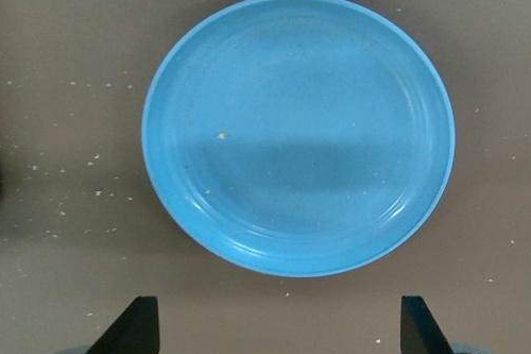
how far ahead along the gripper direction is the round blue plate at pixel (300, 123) Approximately 11.8 cm.
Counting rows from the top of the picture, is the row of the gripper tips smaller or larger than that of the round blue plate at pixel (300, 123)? Larger.
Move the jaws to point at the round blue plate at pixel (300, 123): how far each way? Right by 0.5 cm; up by 6.9 cm.
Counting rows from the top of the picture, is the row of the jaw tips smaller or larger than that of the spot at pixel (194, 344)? Smaller.
